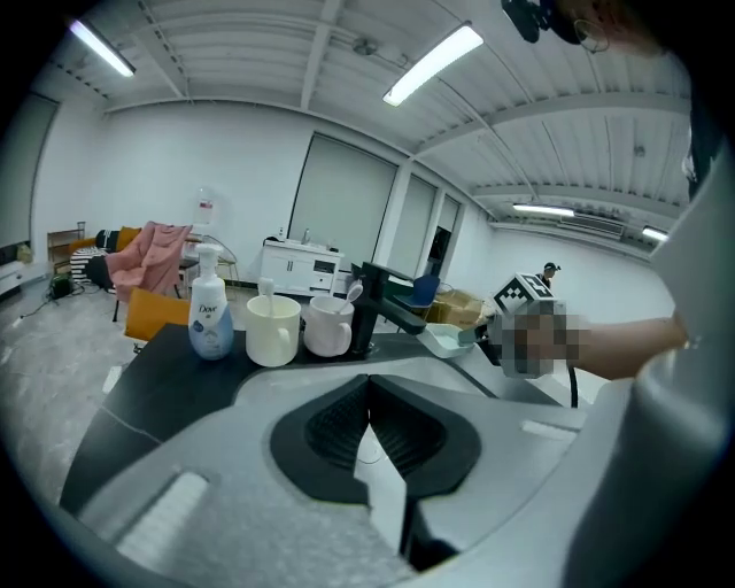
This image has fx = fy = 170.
What distance separates the spot at pixel (356, 199) from the spot at pixel (387, 365) in metres?
2.95 metres
Depth estimate for the spot at pixel (478, 284), please. Use metres.
4.41 metres
How far is it from the spot at pixel (249, 242) over to the spot at pixel (325, 300) in metres?
2.51 metres
How much distance separates the camera from the spot at pixel (387, 365) in metres?
0.34 metres
Is the camera more than 2 metres away from the spot at pixel (416, 194)?
Yes
how much deeper in the frame is the spot at pixel (356, 199) than the spot at pixel (325, 300)
Use metres.
2.40 metres
What's the camera depth reading for the spot at pixel (249, 242) in metres?
2.15 metres
